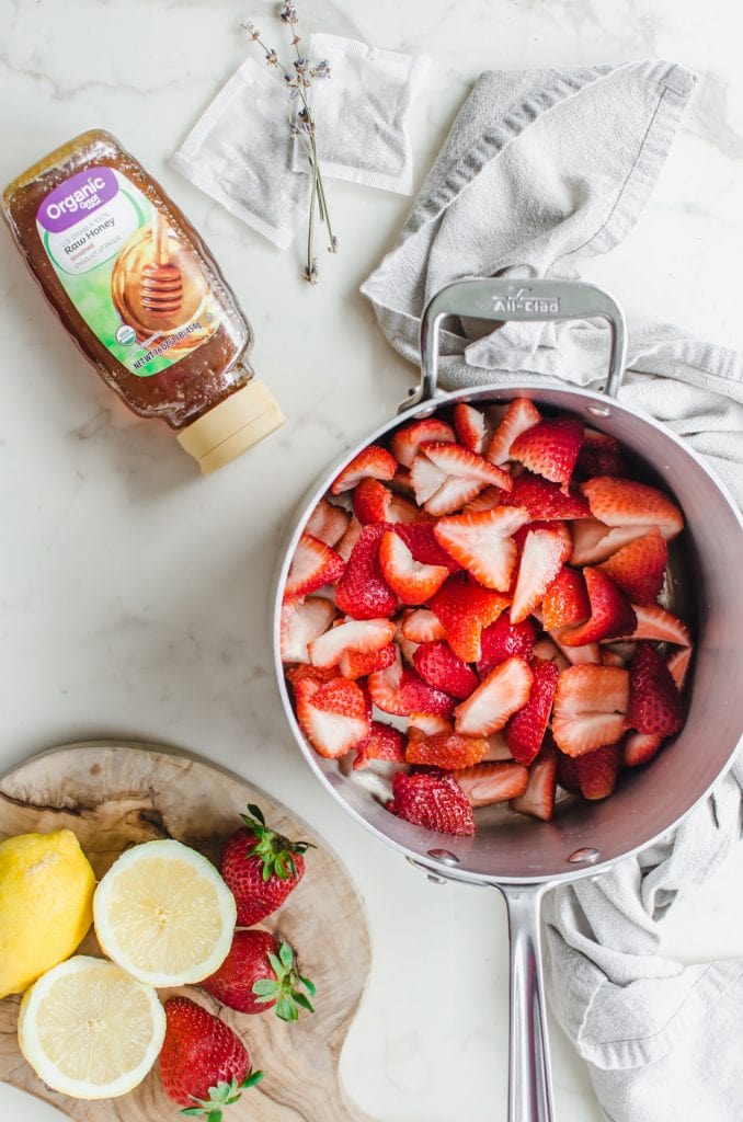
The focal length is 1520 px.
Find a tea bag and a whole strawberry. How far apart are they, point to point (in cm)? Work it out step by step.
Tea bag: pixel (248, 155), depth ≈ 63.1 cm
Whole strawberry: pixel (261, 868), depth ≈ 60.4 cm
Offset in the image plane ≈ 29.0 cm
Depth offset = 63.1 − 60.4 = 2.7 cm
Total distance = √(offset in the image plane² + depth offset²) = √(29.0² + 2.7²) = 29.1 cm
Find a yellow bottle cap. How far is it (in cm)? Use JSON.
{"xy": [231, 426], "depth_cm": 60.0}
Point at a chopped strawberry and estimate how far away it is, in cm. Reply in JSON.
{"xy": [533, 713], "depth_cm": 60.6}
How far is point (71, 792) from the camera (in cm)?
62.6
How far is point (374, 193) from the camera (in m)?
0.637
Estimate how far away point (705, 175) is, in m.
0.645
